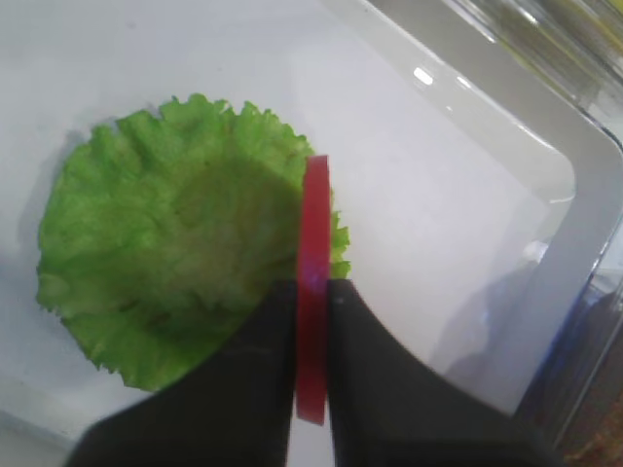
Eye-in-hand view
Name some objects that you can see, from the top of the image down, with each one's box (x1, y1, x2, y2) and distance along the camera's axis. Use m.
white tray: [0, 0, 620, 443]; 0.232 m
clear plastic container: [447, 0, 623, 451]; 0.200 m
green lettuce leaf: [37, 94, 313, 390]; 0.177 m

